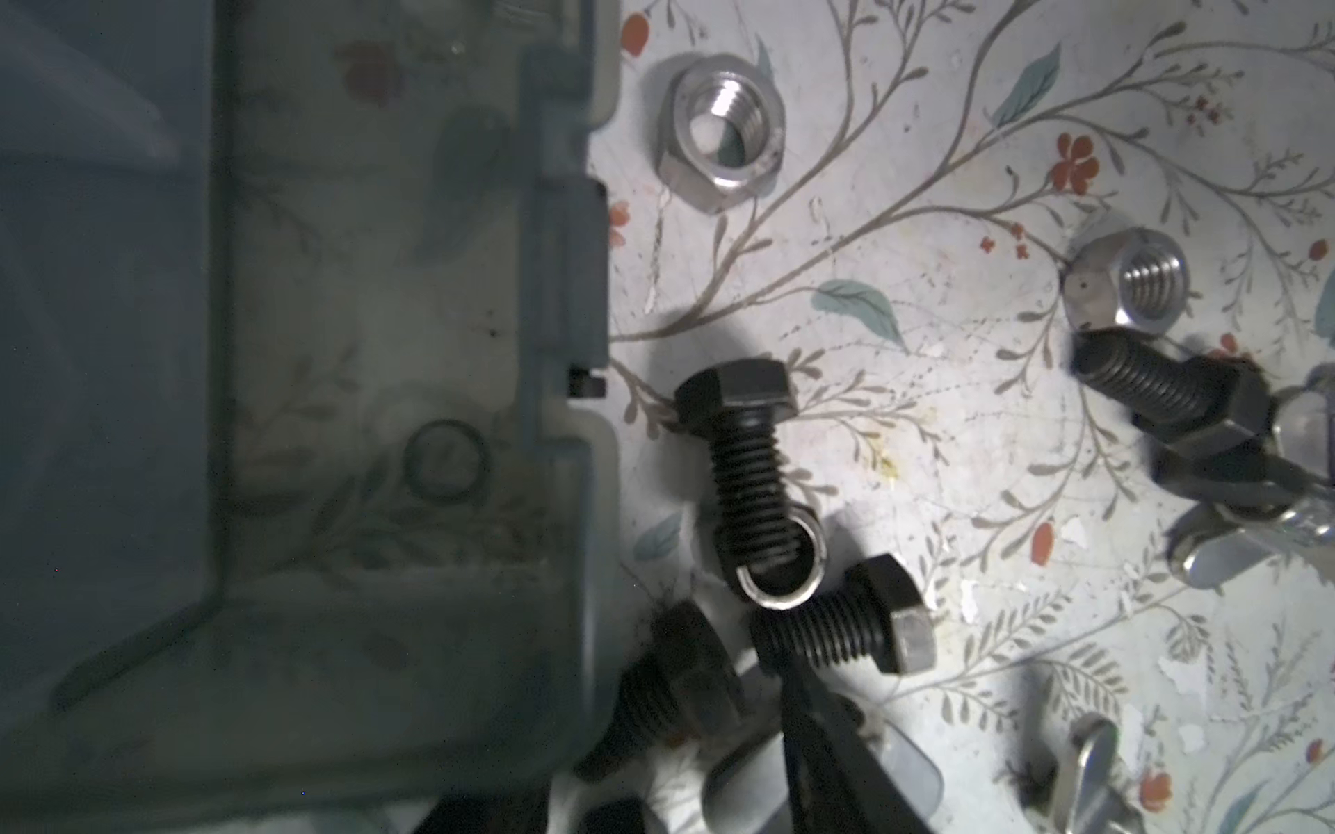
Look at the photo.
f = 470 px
Am I right that the silver nut at (720, 85) is wider than 50 millimetres? Return a boolean.
Answer: False
Depth of the silver nut at (720, 85) from the viewer?
Answer: Roughly 92 millimetres.
Need depth of the black screw at (1161, 386) from the camera.
Answer: Roughly 114 millimetres.
